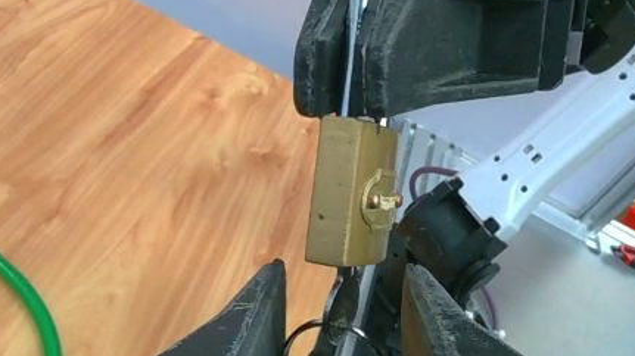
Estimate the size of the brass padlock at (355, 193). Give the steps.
True span ≈ 2.6 cm
Edges: (347, 267), (365, 119)
Apparent span = √((365 − 347)² + (267 − 119)²) = 149 px
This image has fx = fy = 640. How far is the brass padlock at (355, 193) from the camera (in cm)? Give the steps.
Distance from the camera = focal length × true span ÷ apparent span = 640 × 2.6 ÷ 149 = 11.2 cm
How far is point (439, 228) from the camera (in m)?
0.53
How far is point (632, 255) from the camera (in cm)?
86.5
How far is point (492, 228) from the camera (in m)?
0.52
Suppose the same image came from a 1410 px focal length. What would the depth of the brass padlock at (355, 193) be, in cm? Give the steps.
Distance from the camera = focal length × true span ÷ apparent span = 1410 × 2.6 ÷ 149 = 24.6 cm
